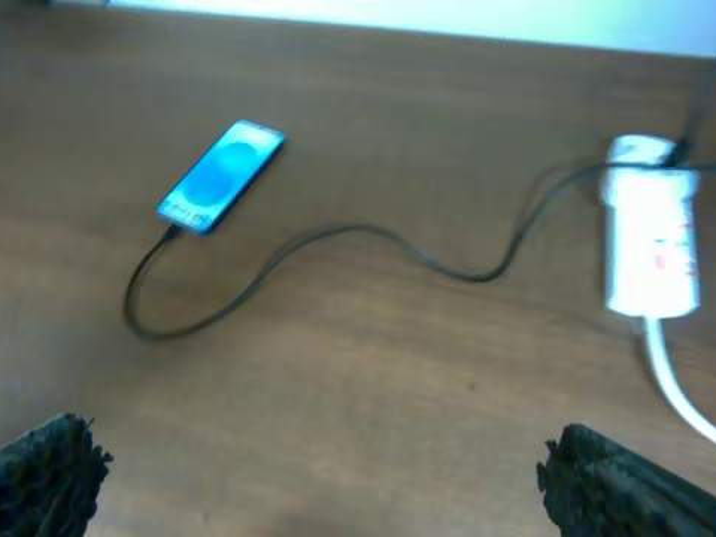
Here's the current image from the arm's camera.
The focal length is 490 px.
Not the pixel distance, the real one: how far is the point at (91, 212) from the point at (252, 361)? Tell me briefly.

About 10.8 inches, straight-line.

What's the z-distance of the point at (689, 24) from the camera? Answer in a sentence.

Its depth is about 24.3 inches.

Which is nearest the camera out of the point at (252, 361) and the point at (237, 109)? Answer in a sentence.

It looks like the point at (252, 361) is nearer.

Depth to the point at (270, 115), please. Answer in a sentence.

It's 24.0 inches away.

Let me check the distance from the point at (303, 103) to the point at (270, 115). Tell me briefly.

About 1.8 inches.

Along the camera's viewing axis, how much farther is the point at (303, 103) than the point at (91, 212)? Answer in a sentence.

The point at (303, 103) is 3.4 inches farther back.

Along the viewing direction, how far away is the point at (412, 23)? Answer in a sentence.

It's 27.3 inches away.

